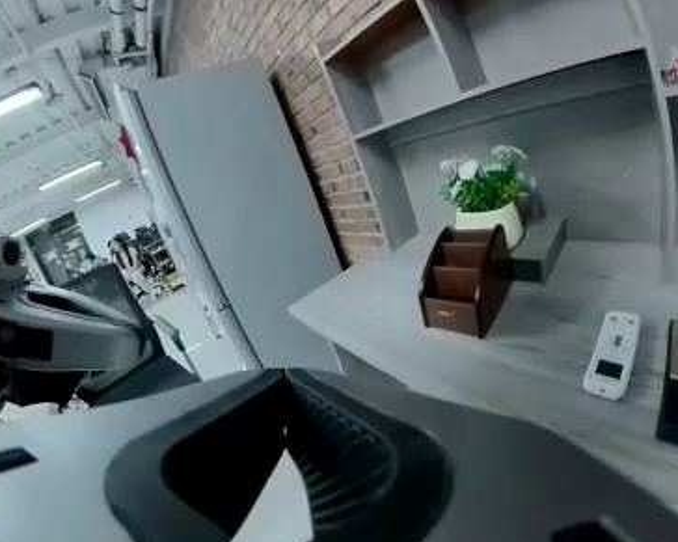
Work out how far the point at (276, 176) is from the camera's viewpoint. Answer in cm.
99.4

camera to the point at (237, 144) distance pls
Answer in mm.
884

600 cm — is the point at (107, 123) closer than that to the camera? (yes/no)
Yes

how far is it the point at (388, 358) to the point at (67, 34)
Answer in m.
2.757

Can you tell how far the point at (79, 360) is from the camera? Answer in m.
0.117

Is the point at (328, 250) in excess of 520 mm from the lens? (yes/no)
Yes

